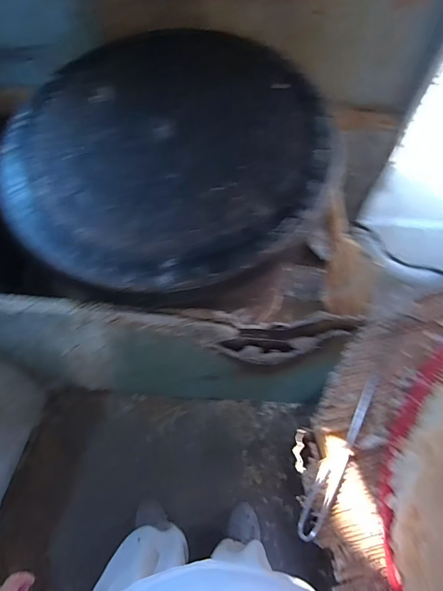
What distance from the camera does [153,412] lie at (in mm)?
1190

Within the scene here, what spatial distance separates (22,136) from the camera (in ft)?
2.39

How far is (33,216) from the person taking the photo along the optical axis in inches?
25.06

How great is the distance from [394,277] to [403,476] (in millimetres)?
1030

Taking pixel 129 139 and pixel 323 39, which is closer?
pixel 129 139

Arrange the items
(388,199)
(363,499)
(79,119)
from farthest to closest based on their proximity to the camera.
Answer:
(388,199)
(79,119)
(363,499)

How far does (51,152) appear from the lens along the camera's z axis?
2.290 ft

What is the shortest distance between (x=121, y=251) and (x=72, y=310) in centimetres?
16.9

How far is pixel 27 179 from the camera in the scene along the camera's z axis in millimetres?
674

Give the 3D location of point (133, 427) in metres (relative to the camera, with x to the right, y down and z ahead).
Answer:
(-0.283, 0.425, 1.170)

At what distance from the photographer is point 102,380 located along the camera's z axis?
1078mm

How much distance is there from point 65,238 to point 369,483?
0.59 metres

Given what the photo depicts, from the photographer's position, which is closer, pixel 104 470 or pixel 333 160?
pixel 333 160

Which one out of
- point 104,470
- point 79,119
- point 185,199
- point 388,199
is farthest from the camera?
point 388,199

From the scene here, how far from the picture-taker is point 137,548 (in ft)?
2.16

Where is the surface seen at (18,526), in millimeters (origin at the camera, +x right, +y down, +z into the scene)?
(-597, 676, 1041)

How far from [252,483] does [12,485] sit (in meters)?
0.72

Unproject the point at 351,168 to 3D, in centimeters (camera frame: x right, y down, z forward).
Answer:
(40.7, -40.0, 122.3)

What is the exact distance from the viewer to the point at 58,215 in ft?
2.04

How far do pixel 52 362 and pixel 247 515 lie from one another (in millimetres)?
704

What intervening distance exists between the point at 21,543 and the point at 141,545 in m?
0.61

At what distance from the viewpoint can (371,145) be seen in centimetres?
112.3

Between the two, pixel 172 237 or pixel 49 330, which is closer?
pixel 172 237
